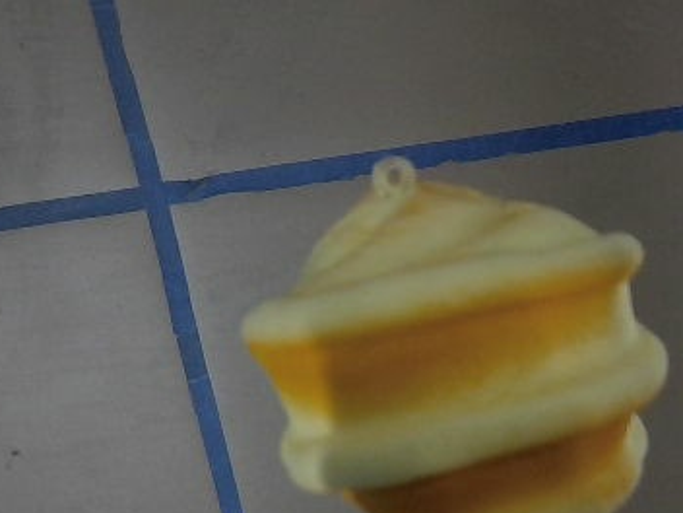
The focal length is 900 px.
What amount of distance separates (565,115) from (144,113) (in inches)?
6.64

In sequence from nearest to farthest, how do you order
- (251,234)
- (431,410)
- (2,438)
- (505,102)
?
(431,410) → (505,102) → (251,234) → (2,438)

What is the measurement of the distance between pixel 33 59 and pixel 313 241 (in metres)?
0.13

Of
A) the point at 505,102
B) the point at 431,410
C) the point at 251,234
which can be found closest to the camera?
the point at 431,410

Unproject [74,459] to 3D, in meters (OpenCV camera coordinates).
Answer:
(-0.122, 0.093, 0.426)

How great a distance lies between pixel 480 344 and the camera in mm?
112

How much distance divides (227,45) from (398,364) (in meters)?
0.27

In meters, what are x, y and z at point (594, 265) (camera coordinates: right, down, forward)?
(0.033, 0.001, 0.114)

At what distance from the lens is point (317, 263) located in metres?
0.12

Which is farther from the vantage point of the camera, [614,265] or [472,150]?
[472,150]

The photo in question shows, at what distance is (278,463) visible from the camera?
1.366ft

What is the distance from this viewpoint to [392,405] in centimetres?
11.2

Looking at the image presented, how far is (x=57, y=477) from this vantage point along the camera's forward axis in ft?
1.41

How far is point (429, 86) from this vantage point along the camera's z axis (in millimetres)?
354

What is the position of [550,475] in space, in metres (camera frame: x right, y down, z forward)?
(0.027, 0.028, 0.115)

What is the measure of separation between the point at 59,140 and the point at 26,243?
0.159ft

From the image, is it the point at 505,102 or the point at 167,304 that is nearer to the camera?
the point at 505,102

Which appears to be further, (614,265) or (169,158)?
(169,158)

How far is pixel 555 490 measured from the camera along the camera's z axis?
4.55 inches

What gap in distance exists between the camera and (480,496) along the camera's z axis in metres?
0.12

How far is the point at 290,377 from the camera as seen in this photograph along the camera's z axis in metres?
0.12

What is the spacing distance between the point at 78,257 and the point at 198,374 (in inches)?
2.83
